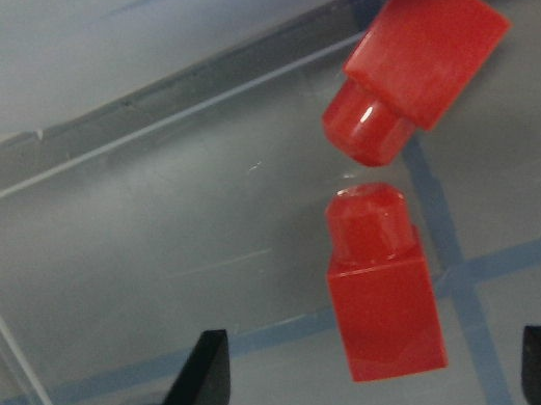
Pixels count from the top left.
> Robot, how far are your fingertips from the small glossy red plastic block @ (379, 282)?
Approx. 1.1 inches.
